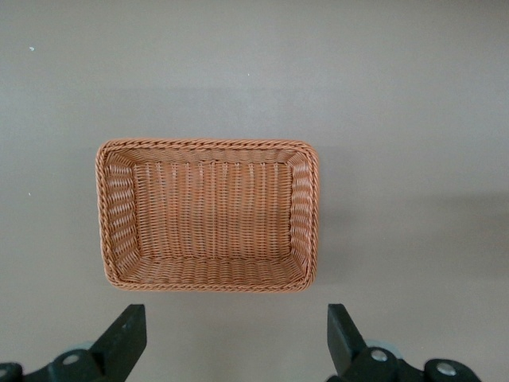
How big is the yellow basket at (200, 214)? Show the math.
True span ≈ 33.4 cm
Edge pixels: (99, 213), (316, 216)
Span in pixels = sqrt((316 - 99)^2 + (216 - 213)^2) = 217 px
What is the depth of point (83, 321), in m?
0.563
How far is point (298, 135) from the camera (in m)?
0.521
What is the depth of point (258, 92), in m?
0.511
